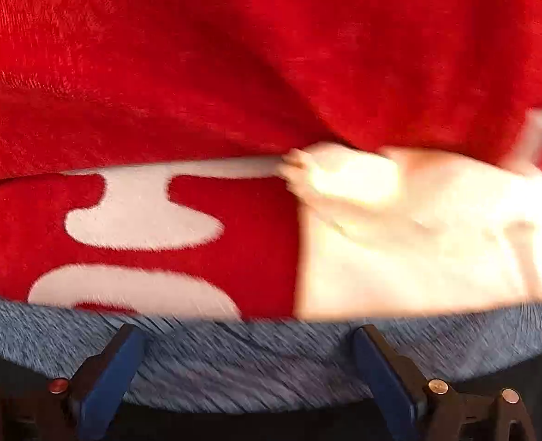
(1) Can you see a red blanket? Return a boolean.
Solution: True
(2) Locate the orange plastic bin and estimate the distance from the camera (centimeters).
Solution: There isn't an orange plastic bin in this view.
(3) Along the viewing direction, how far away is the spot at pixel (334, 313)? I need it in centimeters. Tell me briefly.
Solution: 12.6 cm, roughly.
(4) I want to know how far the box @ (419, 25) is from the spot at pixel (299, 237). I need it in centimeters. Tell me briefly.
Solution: The camera can't see the box from here.
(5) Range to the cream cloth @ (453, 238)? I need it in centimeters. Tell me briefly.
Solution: 13.0 cm or so.
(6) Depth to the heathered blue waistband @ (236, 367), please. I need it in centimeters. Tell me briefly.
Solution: Approximately 11.7 cm.
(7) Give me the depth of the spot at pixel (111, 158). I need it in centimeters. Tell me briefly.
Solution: Depth: 14.1 cm.
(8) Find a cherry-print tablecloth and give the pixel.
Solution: This photo doesn't show any cherry-print tablecloth.
